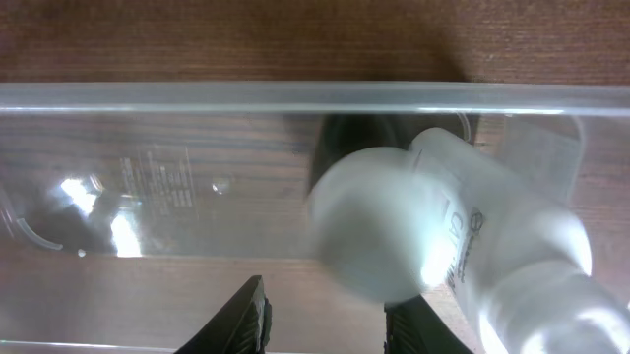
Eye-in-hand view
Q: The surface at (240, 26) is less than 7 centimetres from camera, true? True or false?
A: false
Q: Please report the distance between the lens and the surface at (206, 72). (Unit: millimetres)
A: 171 millimetres
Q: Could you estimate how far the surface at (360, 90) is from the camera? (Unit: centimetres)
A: 17.1 centimetres
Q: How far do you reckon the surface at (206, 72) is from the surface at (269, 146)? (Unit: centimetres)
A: 5.2 centimetres
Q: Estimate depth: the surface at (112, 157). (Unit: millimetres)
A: 191 millimetres
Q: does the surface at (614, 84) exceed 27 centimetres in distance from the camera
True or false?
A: false
